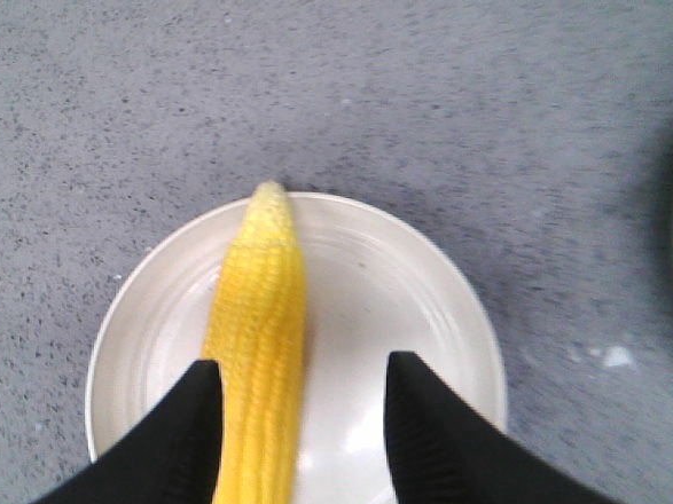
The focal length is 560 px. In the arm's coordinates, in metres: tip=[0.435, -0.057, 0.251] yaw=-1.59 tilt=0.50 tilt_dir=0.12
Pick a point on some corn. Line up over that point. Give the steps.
Corn: pixel (256, 345)
Spot straight below the gripper: (321, 355)
Error right in the picture ~ -0.027 m
Error up in the picture ~ 0.005 m
Picture right, in the arm's axes = (cos(yaw), sin(yaw)) = (cos(-1.59), sin(-1.59)) = (-0.019, -1.000)
Picture up, in the arm's axes = (-sin(yaw), cos(yaw)) = (1.000, -0.019)
Move = error right * picture right + error up * picture up = -0.027 * (-0.019, -1.000) + 0.005 * (1.000, -0.019) = (0.006, 0.027) m
Target = tip + move = (0.435, -0.057) + (0.006, 0.027) = (0.441, -0.030) m
Distance to move = sqrt(0.006**2 + 0.027**2) = 0.028 m
Lined up to begin with (within 0.02 m)? 0.028 >= 0.02, so no
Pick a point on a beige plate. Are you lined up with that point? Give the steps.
Beige plate: pixel (406, 286)
Spot straight below the gripper: (321, 355)
Error right in the picture ~ 0.041 m
Error up in the picture ~ 0.034 m
Picture right, in the arm's axes = (cos(yaw), sin(yaw)) = (cos(-1.59), sin(-1.59)) = (-0.019, -1.000)
Picture up, in the arm's axes = (-sin(yaw), cos(yaw)) = (1.000, -0.019)
Move = error right * picture right + error up * picture up = 0.041 * (-0.019, -1.000) + 0.034 * (1.000, -0.019) = (0.033, -0.042) m
Target = tip + move = (0.435, -0.057) + (0.033, -0.042) = (0.468, -0.099) m
Distance to move = sqrt(0.033**2 + (-0.042)**2) = 0.053 m
Lined up (within 0.02 m)? 0.053 >= 0.02, so no
